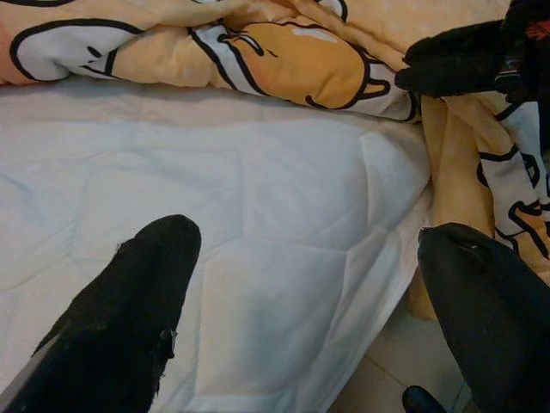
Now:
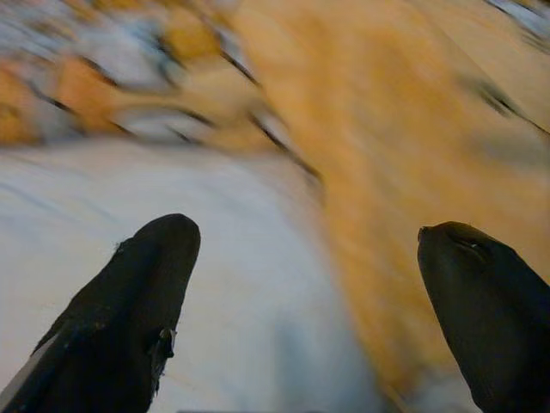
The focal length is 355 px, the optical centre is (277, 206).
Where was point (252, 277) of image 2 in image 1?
hidden
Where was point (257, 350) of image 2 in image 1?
[202, 320]
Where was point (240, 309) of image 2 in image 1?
hidden
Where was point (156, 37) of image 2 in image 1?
out of view
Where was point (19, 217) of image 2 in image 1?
out of view
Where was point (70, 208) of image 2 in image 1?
out of view
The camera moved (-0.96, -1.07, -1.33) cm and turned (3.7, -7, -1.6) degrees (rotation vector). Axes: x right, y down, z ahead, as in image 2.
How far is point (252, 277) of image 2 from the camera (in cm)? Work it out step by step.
Match in image 1: hidden, so can't triangulate
Depth by eye ≈ 27.4 cm
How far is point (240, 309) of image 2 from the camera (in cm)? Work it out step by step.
Match in image 1: hidden, so can't triangulate
Depth by eye ≈ 26.1 cm
